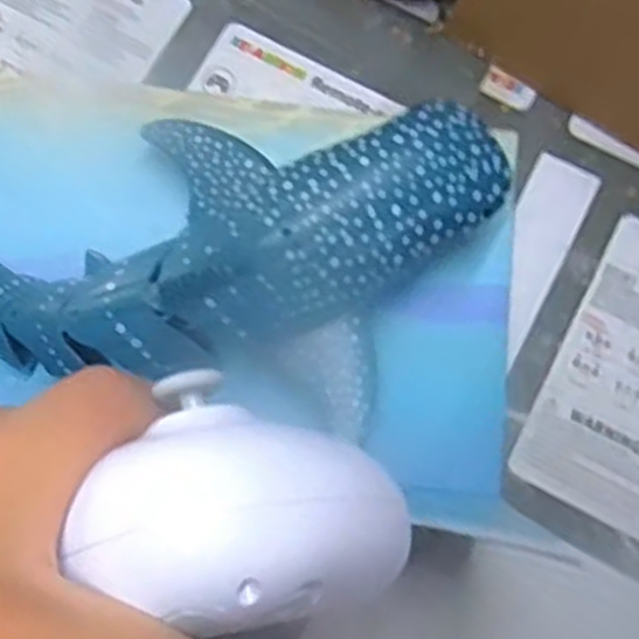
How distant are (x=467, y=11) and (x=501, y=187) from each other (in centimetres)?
13.9

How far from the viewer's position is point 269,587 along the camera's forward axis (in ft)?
0.55

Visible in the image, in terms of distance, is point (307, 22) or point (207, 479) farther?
point (307, 22)

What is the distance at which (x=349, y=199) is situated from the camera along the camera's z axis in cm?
31.8

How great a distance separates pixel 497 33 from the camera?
439 millimetres

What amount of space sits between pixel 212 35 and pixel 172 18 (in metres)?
0.02

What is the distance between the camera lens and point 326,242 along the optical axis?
0.31 meters

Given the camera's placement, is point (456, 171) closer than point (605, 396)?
Yes

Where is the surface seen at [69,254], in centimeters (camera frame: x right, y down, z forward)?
(-10.0, -2.6, 35.7)

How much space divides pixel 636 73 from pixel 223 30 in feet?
0.61

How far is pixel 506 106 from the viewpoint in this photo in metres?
0.44

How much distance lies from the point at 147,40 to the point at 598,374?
0.25m

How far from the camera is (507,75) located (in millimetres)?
445

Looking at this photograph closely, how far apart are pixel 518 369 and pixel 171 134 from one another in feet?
0.57

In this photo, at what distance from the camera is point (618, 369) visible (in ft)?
1.35

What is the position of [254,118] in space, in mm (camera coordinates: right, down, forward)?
(-28, -84, 379)

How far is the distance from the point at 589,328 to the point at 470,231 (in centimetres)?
10.3

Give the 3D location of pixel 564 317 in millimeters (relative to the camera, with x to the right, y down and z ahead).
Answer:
(103, -2, 411)

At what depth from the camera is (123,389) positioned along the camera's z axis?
187 millimetres

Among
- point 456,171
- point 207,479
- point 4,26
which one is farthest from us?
point 4,26

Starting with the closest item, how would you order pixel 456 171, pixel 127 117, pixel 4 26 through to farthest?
pixel 456 171 → pixel 127 117 → pixel 4 26

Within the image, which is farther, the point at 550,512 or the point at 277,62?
the point at 277,62

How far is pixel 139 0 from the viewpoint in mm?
429
